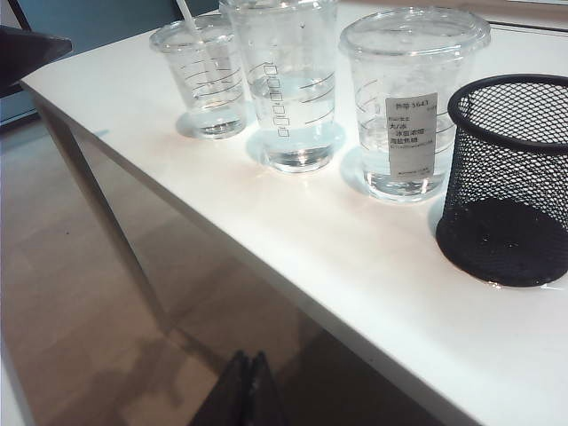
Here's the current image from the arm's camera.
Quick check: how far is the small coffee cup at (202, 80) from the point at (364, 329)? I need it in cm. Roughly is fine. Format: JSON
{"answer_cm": 29}

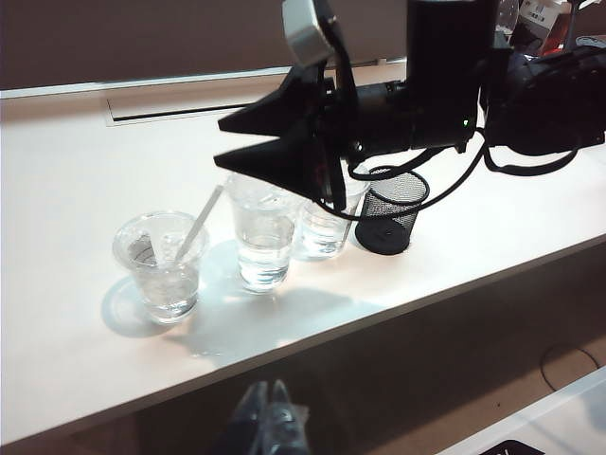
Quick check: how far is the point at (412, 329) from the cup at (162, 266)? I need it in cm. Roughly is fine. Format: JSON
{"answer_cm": 113}

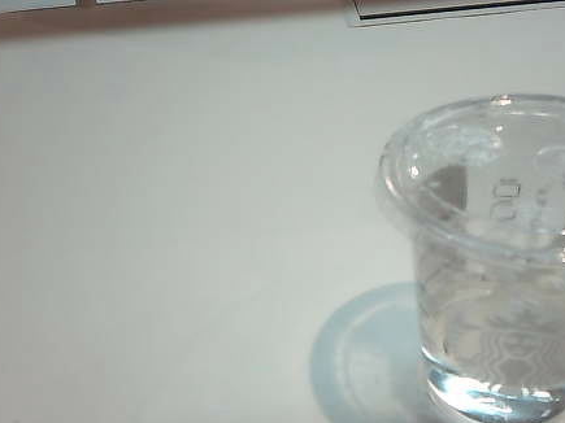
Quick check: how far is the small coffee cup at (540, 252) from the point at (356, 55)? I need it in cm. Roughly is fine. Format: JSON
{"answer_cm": 42}

